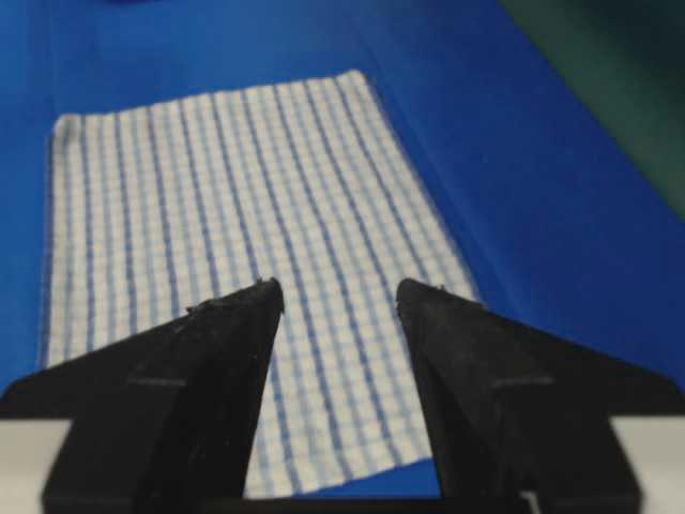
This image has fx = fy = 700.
lens-to-point at (x=370, y=65) distance (centimetres): 62
depth at the point at (x=583, y=252) (centimetres): 47
lens-to-point at (x=356, y=292) distance (centimetres): 45
how much farther the point at (x=507, y=79) is than the point at (x=507, y=289) (centimetres): 15
the point at (x=229, y=179) camera depth (centimetres): 53
